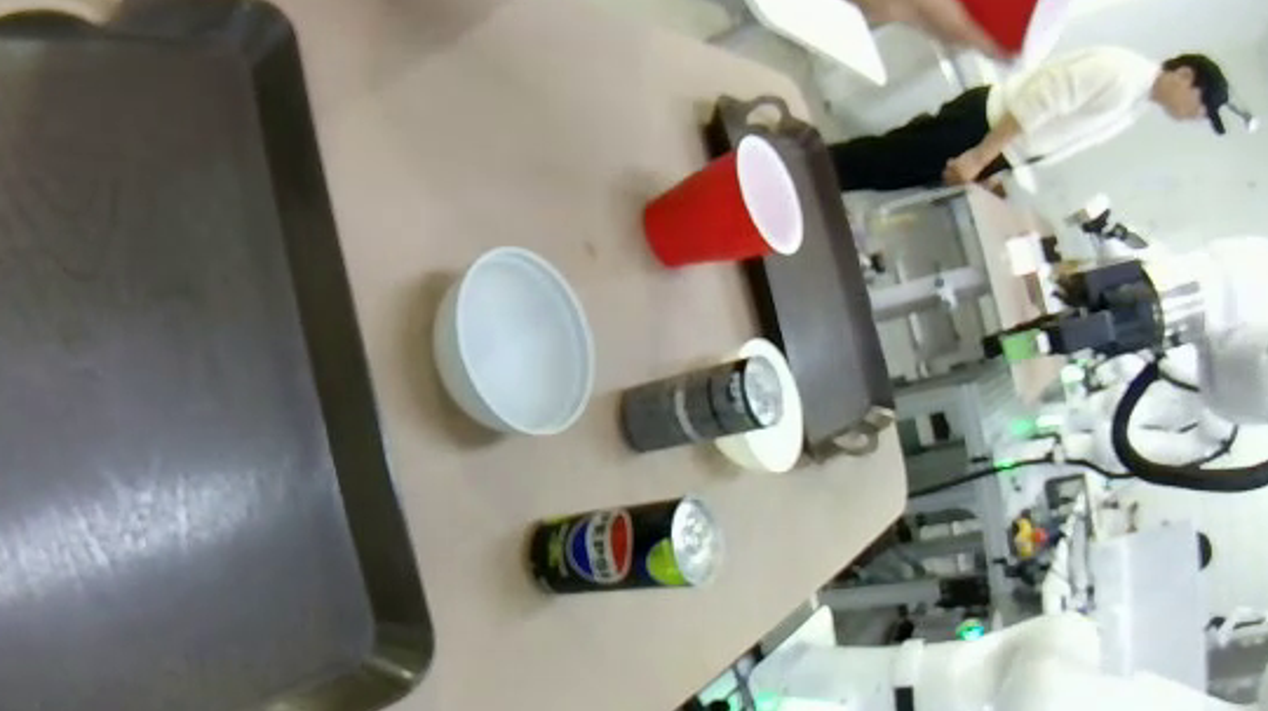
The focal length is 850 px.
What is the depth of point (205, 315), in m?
0.391
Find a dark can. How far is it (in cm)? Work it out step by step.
Position in the image: (644, 545)
Endpoints: (622, 506), (627, 588)
Apparent size = √((627 − 622)² + (588 − 506)²) = 82 px
True size ≈ 4.8 cm
Distance from the camera = focal length × true size / apparent size = 850 × 4.8 / 82 = 49.8 cm
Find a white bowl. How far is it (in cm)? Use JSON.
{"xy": [515, 350], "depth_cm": 55.0}
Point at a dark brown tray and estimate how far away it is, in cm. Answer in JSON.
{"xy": [106, 529], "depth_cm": 33.9}
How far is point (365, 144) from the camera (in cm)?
48.9
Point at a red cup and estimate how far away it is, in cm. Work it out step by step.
Position in the image: (733, 212)
Endpoints: (695, 171), (753, 256)
Apparent size = √((753 − 695)² + (256 − 171)²) = 103 px
True size ≈ 8.3 cm
Distance from the camera = focal length × true size / apparent size = 850 × 8.3 / 103 = 68.5 cm
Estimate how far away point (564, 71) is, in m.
0.653
